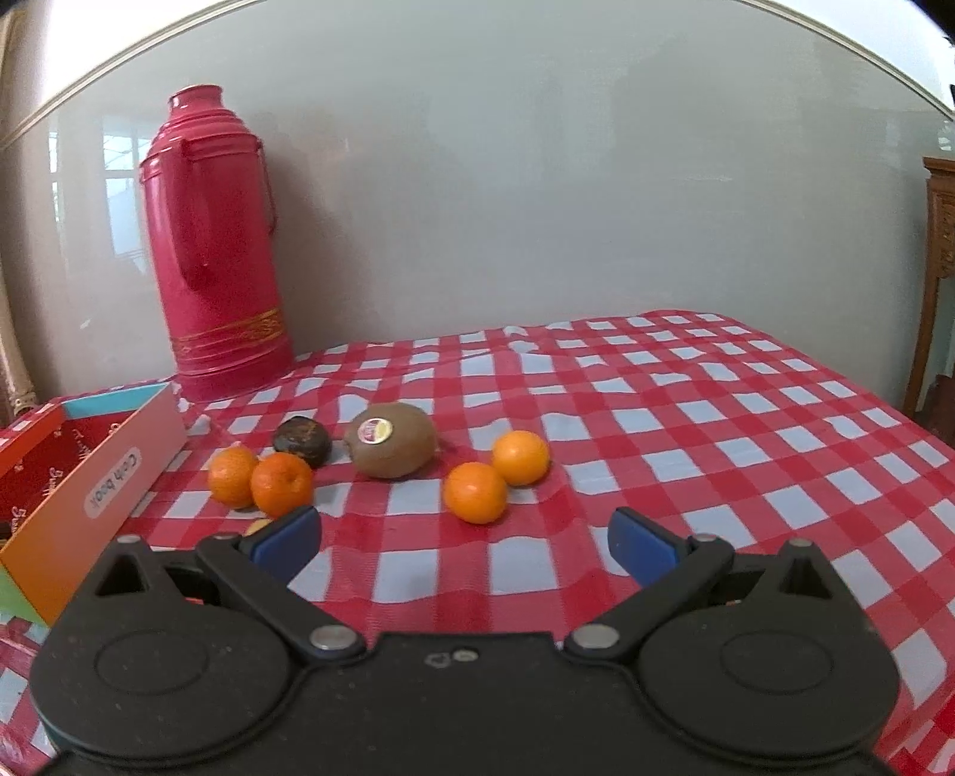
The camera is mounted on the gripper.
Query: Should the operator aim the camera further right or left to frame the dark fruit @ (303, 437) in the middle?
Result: left
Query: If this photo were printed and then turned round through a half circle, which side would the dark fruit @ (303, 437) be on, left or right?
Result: right
